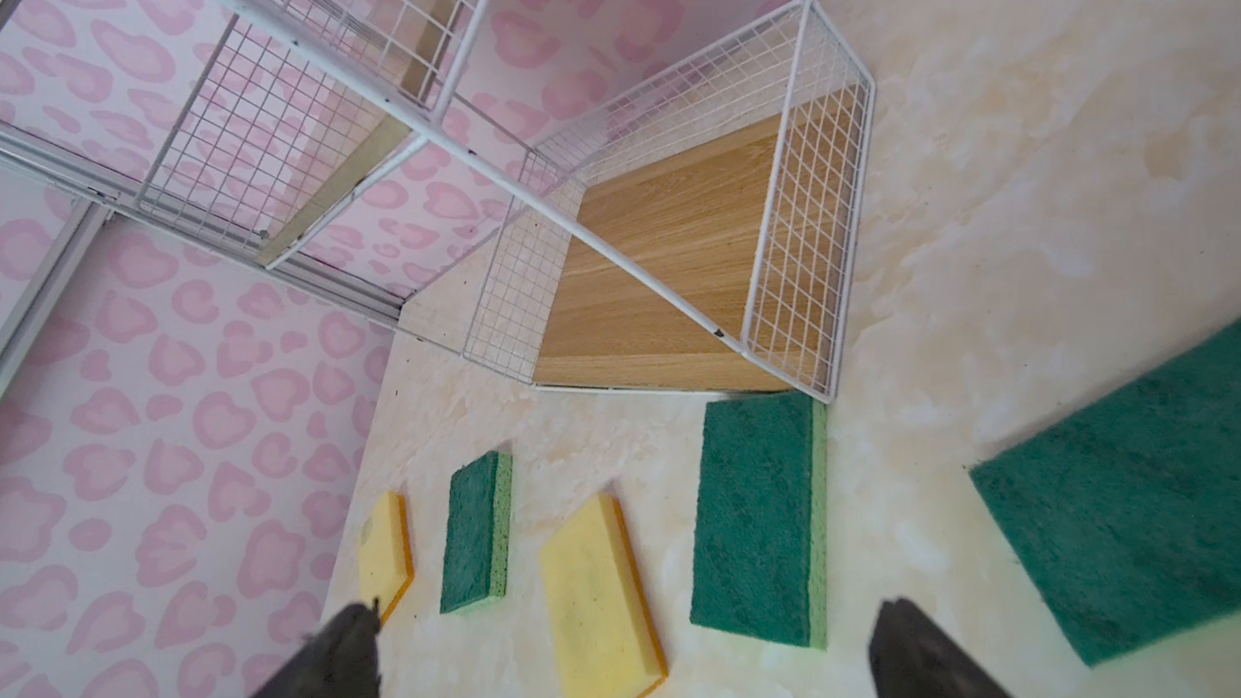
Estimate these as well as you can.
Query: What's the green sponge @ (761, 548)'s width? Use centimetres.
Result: 7.1 cm
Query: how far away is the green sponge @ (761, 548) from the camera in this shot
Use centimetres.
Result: 29.4 cm
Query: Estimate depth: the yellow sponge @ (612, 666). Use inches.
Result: 13.2 in
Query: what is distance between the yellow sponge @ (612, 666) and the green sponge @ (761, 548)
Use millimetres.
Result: 118 mm
